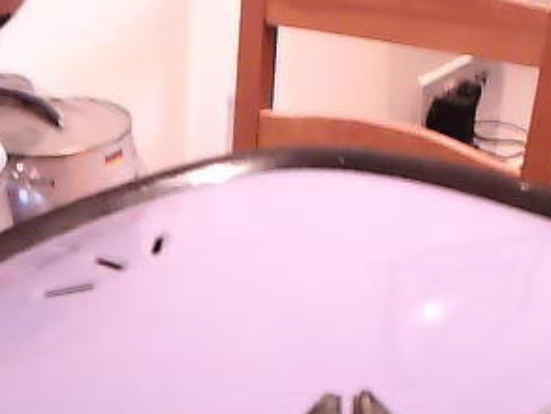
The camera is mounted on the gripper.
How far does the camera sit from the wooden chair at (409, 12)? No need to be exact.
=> about 0.76 meters
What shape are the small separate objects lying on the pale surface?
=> They are short, thin and straight, like little rods.
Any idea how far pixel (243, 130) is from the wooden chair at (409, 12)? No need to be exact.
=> about 0.21 meters
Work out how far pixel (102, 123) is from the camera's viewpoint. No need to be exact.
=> about 0.58 meters
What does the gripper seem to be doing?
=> Possibly picking up small thin pieces
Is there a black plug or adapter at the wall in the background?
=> Yes, a black one is at the wall on the right.
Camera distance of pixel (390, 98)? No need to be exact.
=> about 1.25 meters
